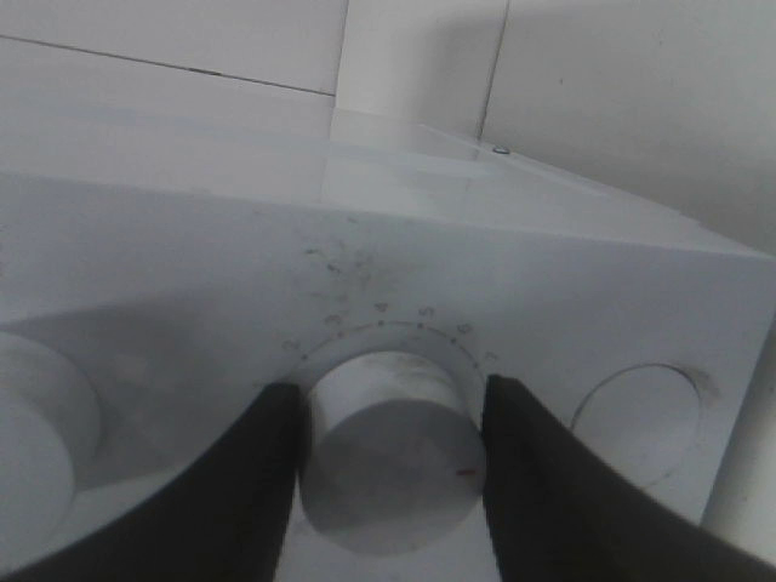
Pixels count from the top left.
Operator: How far off are the gripper fingertips from the dial knob?
Robot: 1.1 cm
